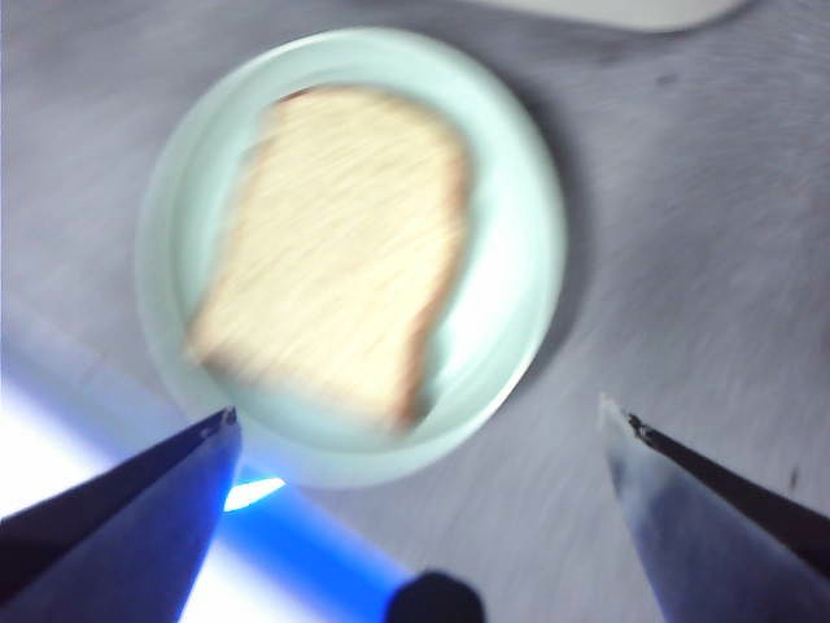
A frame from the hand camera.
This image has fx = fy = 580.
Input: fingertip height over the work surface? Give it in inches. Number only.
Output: 5.2
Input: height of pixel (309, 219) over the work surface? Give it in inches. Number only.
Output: 0.8
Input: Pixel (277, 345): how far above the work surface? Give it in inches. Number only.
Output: 0.8
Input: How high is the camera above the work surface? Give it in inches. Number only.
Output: 10.2
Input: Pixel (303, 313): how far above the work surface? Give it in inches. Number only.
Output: 0.8
